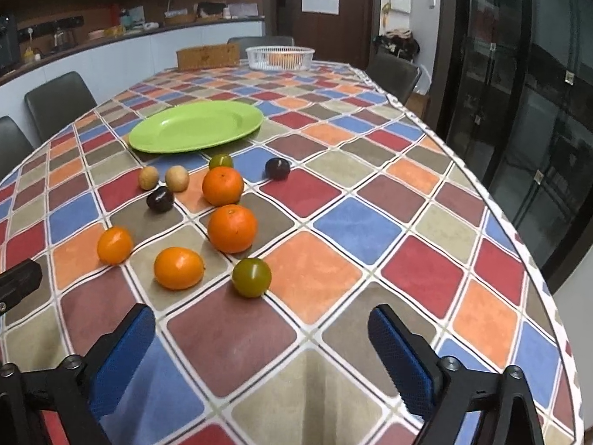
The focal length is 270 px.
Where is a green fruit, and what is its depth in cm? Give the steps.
Pixel: (251, 277)
Edges: (231, 277), (271, 277)
Apparent span = 271 − 231 = 40 px
True span ≈ 2.7 cm
Depth = focal length × true span / apparent span = 270 × 2.7 / 40 = 18.2 cm
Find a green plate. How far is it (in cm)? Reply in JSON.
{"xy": [198, 125], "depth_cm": 42.7}
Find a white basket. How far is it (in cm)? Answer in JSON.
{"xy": [273, 58], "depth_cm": 79.4}
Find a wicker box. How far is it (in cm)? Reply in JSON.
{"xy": [219, 54], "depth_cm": 90.8}
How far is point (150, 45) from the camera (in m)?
1.65
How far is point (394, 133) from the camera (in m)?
0.42
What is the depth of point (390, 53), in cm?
164.9
